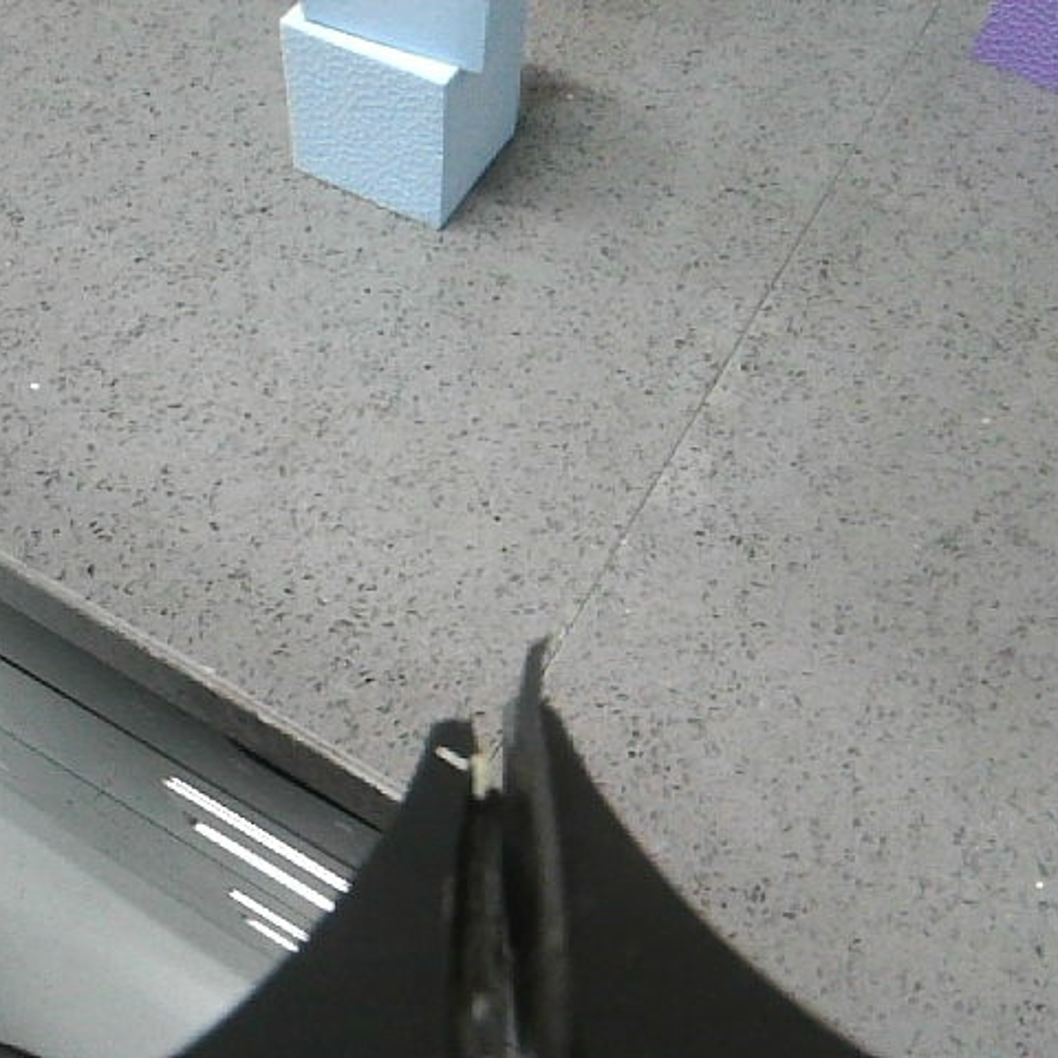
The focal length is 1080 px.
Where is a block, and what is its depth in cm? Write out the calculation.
Position in the image: (400, 126)
Edge pixels: (292, 119), (517, 111)
Size in pixels = sqrt((517 - 292)**2 + (119 - 111)**2) = 225 px
Real size ~ 8.0 cm
Depth = focal length * real size / size in pixels = 1080 * 8.0 / 225 = 38.4 cm
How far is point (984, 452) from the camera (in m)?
0.344
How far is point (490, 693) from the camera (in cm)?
29.0
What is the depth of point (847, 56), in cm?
44.8
